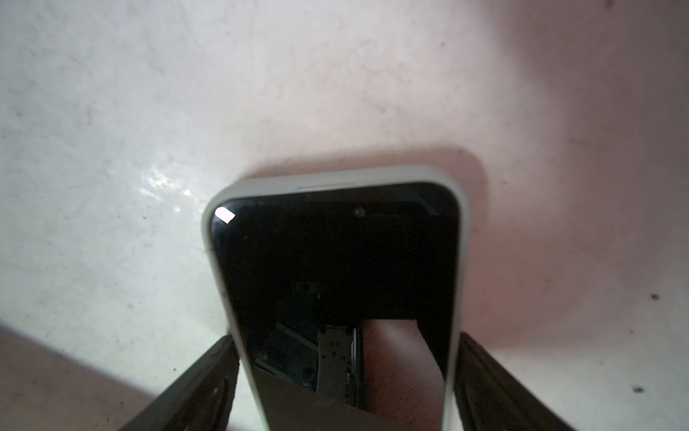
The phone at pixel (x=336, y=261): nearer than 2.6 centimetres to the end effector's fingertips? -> no
